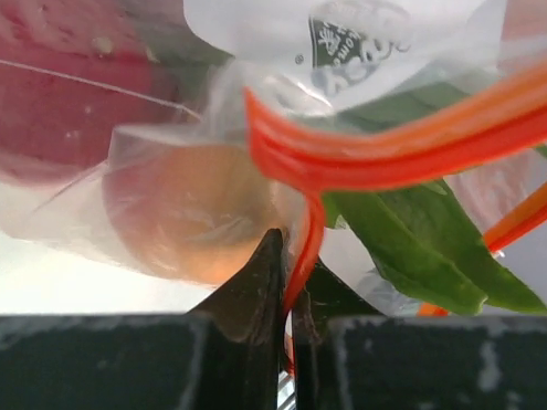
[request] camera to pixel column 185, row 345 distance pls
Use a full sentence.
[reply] From the lens, pixel column 185, row 345 is about 34 millimeters away.
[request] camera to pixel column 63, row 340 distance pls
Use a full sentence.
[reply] From the lens, pixel column 63, row 340 is about 34 millimeters away.
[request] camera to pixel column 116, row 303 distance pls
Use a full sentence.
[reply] From the lens, pixel column 116, row 303 is about 315 millimeters away.
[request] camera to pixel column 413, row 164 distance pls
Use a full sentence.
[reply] From the lens, pixel column 413, row 164 is about 86 millimeters away.
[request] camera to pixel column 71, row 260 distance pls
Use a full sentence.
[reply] From the lens, pixel column 71, row 260 is about 285 millimeters away.
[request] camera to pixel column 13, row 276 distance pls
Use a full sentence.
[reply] From the lens, pixel column 13, row 276 is about 262 millimeters away.
